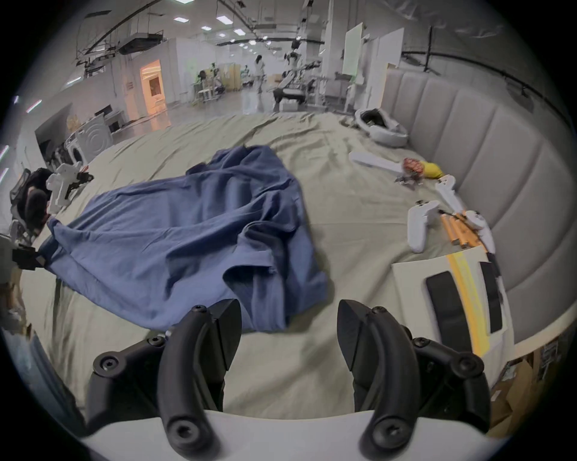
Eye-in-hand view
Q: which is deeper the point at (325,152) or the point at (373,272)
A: point at (325,152)
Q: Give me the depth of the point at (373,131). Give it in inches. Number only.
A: 19.5
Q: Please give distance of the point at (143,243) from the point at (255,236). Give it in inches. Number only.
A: 7.9
